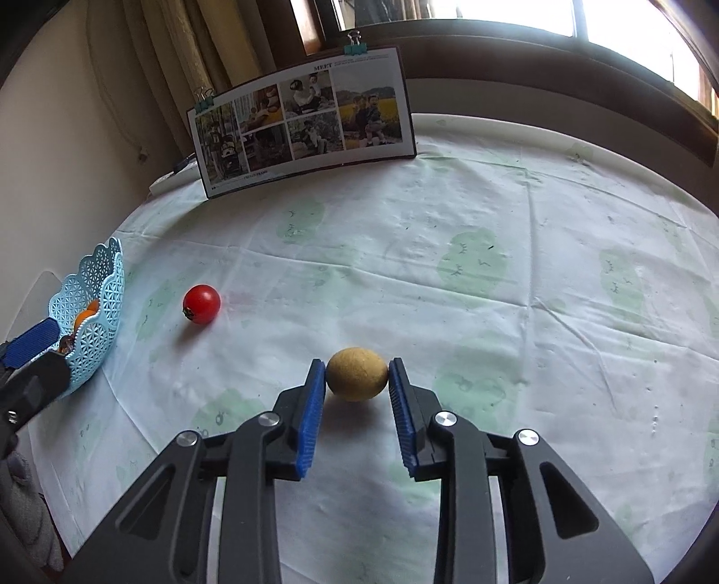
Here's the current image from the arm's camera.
Input: What's the distance to the point at x=360, y=424 from the camera position?
Output: ~0.120 m
Input: How much more distant than the point at x=478, y=249 is the point at x=198, y=199?
Output: ~0.180 m
Input: Estimate depth: the point at x=250, y=298.
Output: ~0.189 m
Input: Depth estimate for the point at x=195, y=303, please.
Output: ~0.168 m
